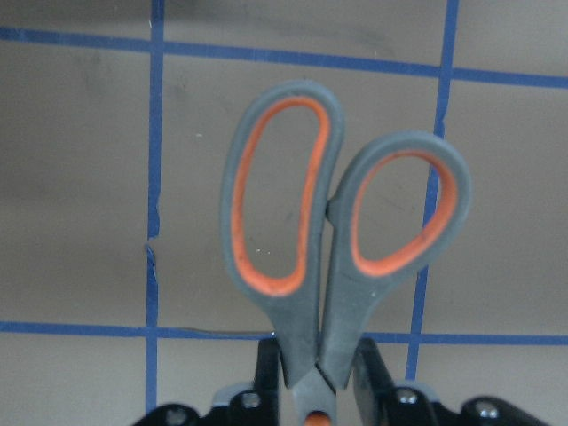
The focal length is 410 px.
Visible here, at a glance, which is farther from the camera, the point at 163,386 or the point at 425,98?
the point at 163,386

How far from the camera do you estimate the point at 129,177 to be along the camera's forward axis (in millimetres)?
338

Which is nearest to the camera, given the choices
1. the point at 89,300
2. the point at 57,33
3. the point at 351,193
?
the point at 351,193

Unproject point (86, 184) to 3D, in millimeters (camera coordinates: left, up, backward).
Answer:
(162, 25, -337)

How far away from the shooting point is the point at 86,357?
0.359 m

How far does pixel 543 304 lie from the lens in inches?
15.06

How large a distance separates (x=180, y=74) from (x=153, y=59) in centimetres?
2.3

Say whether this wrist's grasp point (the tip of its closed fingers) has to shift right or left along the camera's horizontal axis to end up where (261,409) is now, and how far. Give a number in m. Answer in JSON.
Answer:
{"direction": "left", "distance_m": 0.019}

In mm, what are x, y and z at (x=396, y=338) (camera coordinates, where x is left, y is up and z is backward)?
(-102, -114, -378)

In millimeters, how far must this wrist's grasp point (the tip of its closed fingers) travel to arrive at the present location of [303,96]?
155

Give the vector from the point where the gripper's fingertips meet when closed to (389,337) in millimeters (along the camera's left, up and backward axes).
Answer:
(-83, -55, -216)

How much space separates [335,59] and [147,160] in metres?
0.173

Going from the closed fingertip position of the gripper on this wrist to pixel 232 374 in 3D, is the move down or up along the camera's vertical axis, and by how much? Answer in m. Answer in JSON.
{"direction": "down", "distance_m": 0.086}

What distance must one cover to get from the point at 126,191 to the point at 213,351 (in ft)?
0.522

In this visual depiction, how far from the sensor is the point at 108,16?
31.8cm

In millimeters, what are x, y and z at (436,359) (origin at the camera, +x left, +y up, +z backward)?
(-141, -136, -384)

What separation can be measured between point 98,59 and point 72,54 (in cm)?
2.0

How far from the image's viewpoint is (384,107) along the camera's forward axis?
34.4 centimetres

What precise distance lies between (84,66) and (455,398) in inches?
17.28

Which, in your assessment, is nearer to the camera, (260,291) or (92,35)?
(260,291)

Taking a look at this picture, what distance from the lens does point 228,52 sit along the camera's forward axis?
1.079 feet

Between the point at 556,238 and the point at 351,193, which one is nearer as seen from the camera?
the point at 351,193

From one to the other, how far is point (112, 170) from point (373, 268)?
0.266 m

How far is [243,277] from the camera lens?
0.140 metres

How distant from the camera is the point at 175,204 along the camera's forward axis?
1.130ft

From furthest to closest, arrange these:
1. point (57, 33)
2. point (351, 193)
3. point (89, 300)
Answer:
point (89, 300) → point (57, 33) → point (351, 193)

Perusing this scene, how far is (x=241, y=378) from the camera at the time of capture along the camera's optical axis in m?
0.373
